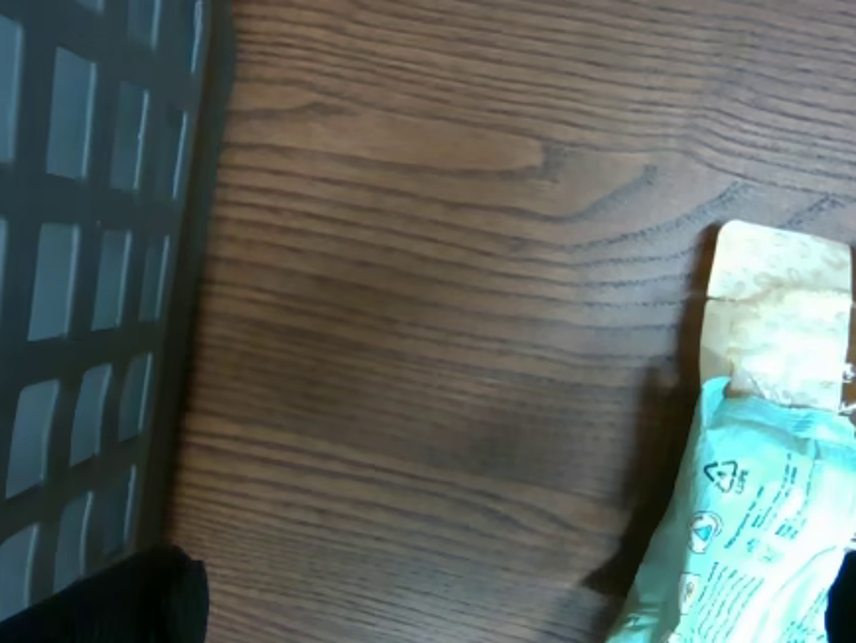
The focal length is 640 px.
Right or left: which direction should I push the teal packet seen at column 791, row 496 to close its gap with the photo's centre line? Left.
Which half of the picture would contain the teal packet seen at column 791, row 496, right or left, after a flip that keeps the left and right edges where they are? Right.
